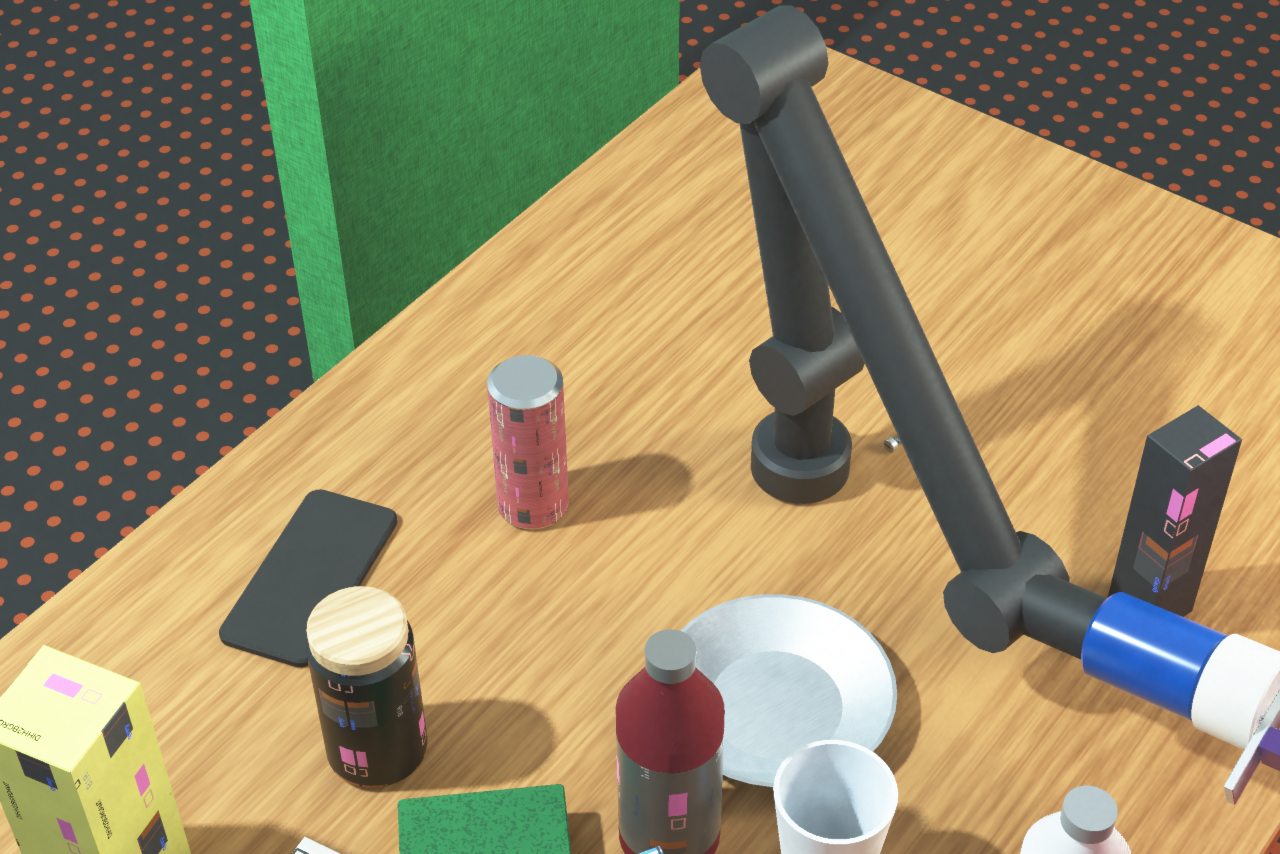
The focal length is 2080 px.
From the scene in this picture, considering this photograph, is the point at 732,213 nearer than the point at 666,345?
No

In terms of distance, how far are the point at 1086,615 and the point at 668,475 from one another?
1.210ft

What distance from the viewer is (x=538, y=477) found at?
148.1 cm

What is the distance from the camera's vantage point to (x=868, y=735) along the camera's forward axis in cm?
137.4

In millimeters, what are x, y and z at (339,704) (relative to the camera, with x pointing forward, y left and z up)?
(1300, 188, -174)

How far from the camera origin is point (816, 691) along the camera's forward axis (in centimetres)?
141.6

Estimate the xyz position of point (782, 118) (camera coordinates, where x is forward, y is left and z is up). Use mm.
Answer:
(1328, -91, 197)

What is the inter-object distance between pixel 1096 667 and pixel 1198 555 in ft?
0.507

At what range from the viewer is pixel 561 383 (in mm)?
1445

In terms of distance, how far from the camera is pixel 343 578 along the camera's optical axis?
1.484 m

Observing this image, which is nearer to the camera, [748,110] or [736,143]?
[748,110]

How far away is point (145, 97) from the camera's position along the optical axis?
3407 millimetres

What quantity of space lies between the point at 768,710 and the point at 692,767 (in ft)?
0.578

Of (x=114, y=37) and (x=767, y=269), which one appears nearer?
(x=767, y=269)

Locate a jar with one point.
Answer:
[366,686]

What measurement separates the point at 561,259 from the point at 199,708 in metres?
0.516

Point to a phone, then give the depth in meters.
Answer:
[306,573], 1.487 meters

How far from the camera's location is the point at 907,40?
350.2 cm

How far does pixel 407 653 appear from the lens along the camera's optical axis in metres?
1.299
